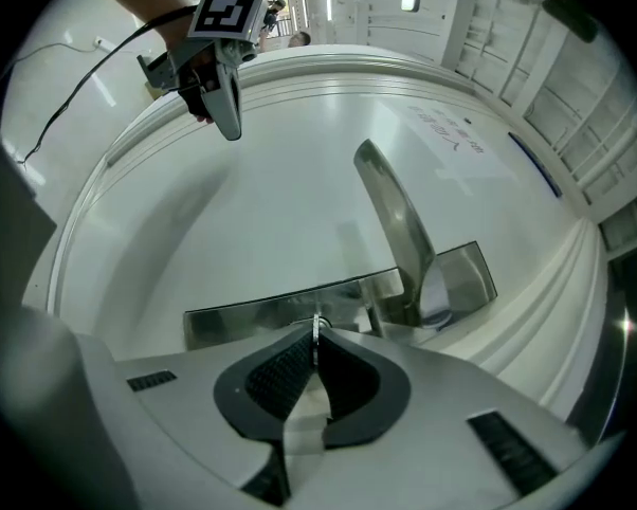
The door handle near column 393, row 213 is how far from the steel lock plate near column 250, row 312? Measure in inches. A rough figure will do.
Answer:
5 in
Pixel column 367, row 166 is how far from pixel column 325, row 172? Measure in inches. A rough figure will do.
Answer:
4 in
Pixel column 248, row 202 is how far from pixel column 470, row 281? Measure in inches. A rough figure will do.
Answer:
10 in
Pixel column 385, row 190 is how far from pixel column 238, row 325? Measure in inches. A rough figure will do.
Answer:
6 in
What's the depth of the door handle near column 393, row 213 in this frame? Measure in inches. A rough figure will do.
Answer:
4 in
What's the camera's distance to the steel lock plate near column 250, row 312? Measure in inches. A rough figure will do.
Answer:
5 in
